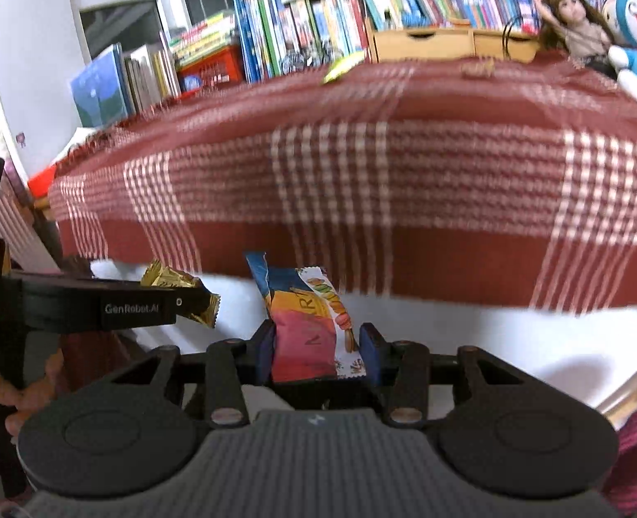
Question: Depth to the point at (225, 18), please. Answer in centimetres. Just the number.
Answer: 64.4

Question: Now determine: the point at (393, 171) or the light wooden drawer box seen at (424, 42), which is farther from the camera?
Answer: light wooden drawer box seen at (424, 42)

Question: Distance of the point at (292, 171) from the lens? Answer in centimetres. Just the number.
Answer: 22.0

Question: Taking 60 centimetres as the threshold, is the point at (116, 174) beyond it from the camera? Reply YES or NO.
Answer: NO

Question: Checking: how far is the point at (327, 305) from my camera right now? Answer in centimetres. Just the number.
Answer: 13.9

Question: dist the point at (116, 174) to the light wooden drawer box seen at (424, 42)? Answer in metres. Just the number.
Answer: 0.698

